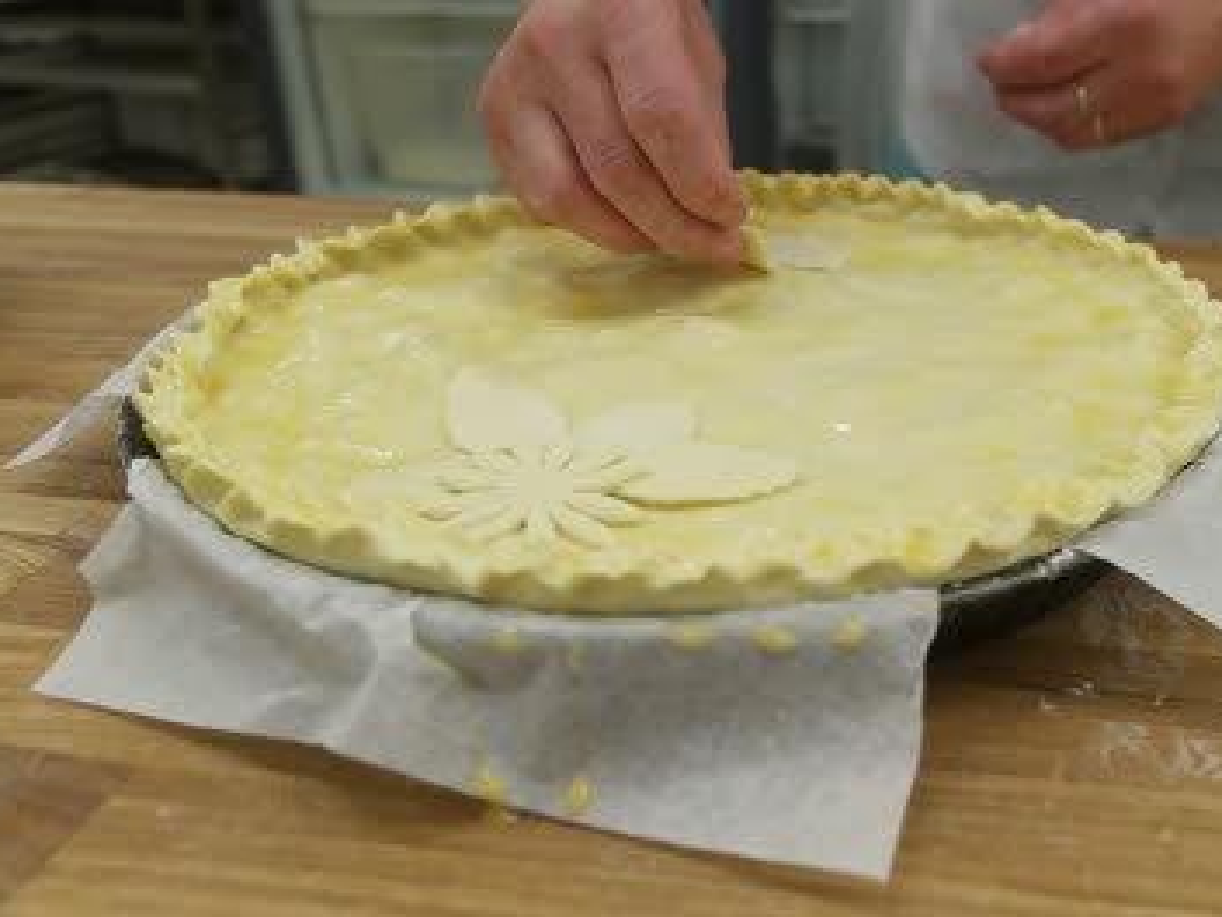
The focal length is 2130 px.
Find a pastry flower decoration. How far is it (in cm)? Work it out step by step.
Position in the image: (581, 467)
Opposite edges: (442, 474), (796, 474)
Size in the image = 796 − 442 = 354 px
Real size ≈ 10.8 cm
Distance = focal length × real size ÷ size in the image = 2130 × 10.8 ÷ 354 = 65.0 cm
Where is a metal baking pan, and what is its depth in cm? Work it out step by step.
Position in the image: (959, 599)
Opposite edges: (119, 439), (1098, 578)
Size in the image = √((1098 − 119)² + (578 − 439)²) = 989 px
Real size ≈ 28.2 cm
Distance = focal length × real size ÷ size in the image = 2130 × 28.2 ÷ 989 = 60.7 cm
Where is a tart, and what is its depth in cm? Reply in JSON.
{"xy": [689, 404], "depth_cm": 70.7}
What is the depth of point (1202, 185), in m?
1.00
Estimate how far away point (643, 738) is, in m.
0.58
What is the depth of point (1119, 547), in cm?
62.4
